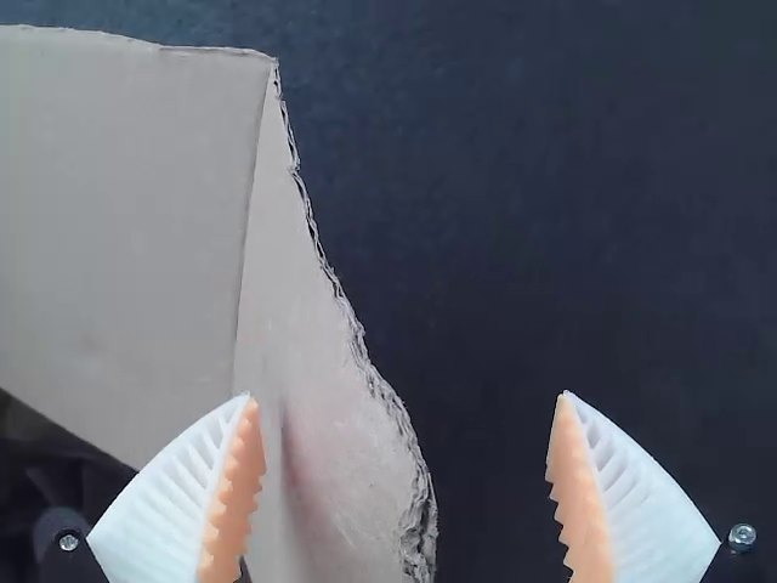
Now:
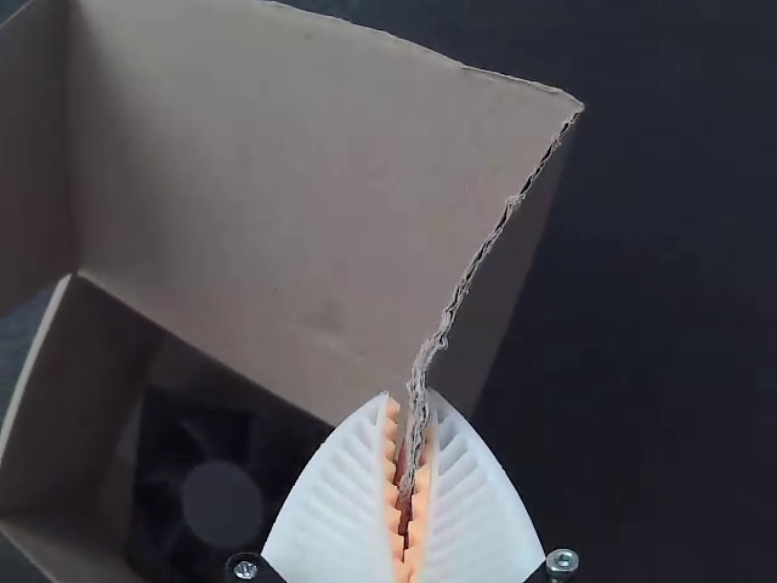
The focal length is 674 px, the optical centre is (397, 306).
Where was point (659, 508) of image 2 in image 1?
[524, 541]
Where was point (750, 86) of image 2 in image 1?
[612, 72]
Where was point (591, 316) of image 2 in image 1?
[427, 337]
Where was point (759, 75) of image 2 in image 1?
[622, 60]
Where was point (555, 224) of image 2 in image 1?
[383, 241]
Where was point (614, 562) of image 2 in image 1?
out of view
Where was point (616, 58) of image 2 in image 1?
[454, 60]
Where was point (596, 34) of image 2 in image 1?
[434, 37]
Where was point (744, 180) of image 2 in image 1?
[604, 173]
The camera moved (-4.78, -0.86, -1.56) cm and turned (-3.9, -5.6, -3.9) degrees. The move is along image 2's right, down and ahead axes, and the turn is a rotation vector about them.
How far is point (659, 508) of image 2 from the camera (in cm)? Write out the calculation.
Match in image 1: (524, 541)
Lens distortion: too large to triangulate
Depth ≈ 26.6 cm
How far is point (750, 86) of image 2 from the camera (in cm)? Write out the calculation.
Match in image 1: (612, 72)
Lens distortion: too large to triangulate
Depth ≈ 29.5 cm
